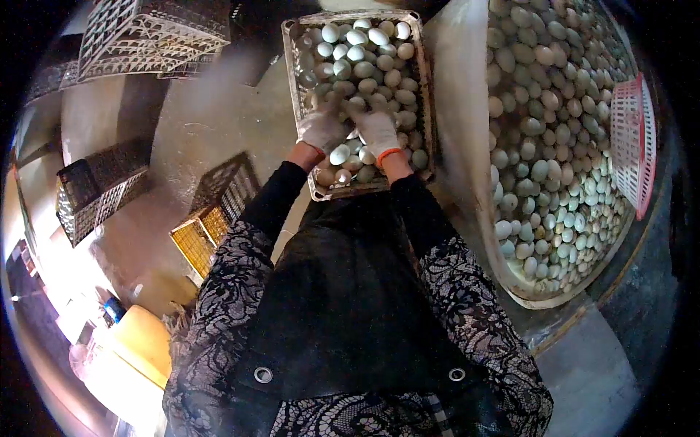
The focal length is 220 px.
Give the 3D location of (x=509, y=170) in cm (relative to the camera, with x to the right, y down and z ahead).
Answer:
(32.3, -10.7, 34.4)

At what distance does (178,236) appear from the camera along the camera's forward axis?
1111 millimetres

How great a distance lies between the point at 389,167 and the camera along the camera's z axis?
37.2cm

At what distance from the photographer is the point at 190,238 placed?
1.18 m

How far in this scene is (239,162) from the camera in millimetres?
1110

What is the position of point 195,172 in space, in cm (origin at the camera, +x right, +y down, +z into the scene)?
(-91.3, -31.5, 111.3)

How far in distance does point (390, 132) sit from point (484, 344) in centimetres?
35.3

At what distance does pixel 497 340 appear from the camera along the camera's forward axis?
0.548 feet

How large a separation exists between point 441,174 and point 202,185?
1.31 m

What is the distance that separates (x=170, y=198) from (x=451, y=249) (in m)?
1.64

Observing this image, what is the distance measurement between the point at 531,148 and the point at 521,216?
0.16 m

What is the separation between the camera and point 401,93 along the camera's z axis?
445mm

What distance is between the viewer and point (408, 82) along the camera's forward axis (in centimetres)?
44.0

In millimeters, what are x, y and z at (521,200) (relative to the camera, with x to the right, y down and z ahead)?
(381, -52, 373)

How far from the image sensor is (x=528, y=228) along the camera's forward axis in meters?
0.41

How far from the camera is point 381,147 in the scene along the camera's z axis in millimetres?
364
